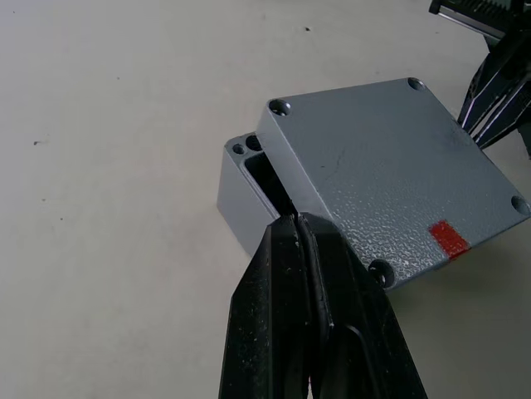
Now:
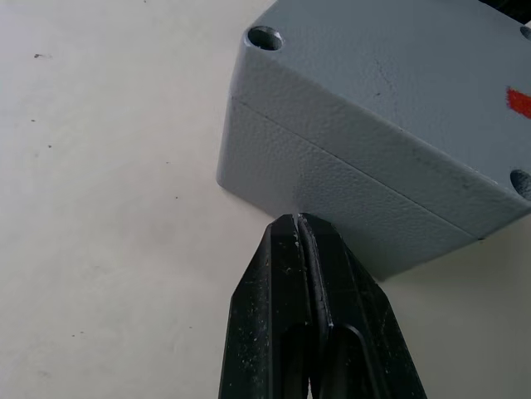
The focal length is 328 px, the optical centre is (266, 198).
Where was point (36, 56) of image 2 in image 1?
[34, 143]
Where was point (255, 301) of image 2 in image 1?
on the gripper
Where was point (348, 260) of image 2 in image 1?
on the gripper
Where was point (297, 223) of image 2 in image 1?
on the gripper
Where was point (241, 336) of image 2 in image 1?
on the gripper
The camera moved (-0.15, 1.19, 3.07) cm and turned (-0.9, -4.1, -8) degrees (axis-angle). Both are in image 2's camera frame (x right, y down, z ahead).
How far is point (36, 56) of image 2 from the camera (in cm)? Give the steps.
Match in image 1: (34, 143)
Lens distortion: small
Without the rotation = (34, 143) rotated by (0.9, 4.1, 8) degrees = (76, 111)
Disparity in y = 111 - 56 = 55 px
Pixels from centre = 111 - 198 = -87 px
Depth = (focal length * move down - pixels from centre * move ahead) / disparity = (328 * 1.19 - (-87) * 3.07) / 55 = (390.32 - (-267.09)) / 55 = 657.41 / 55 = 12.0 cm
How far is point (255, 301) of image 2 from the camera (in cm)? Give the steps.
Match in image 1: it moves with the camera, so can't triangulate
Depth ≈ 6.2 cm
